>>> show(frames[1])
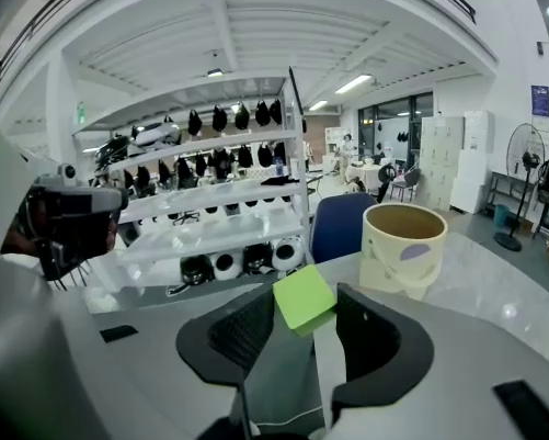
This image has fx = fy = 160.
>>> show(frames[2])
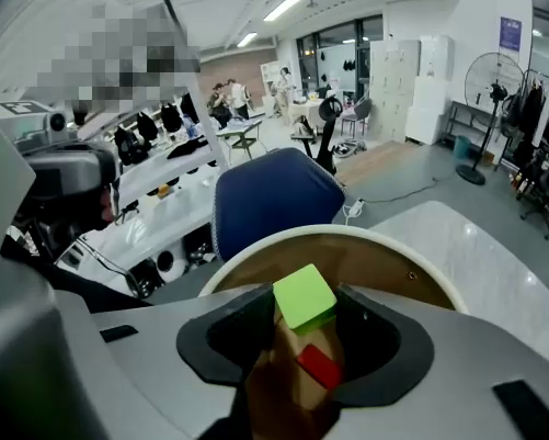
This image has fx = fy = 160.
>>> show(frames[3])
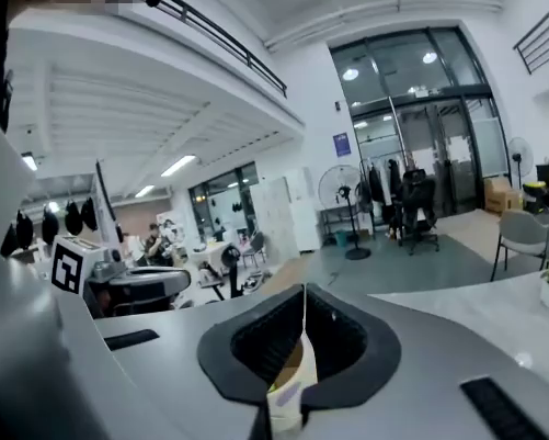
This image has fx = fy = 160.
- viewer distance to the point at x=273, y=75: 272 cm
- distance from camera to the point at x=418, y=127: 226 cm
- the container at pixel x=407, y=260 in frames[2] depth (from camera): 10 cm
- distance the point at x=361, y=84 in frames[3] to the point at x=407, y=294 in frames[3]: 419 cm
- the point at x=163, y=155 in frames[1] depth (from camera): 105 cm
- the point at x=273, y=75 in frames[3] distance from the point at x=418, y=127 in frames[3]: 322 cm
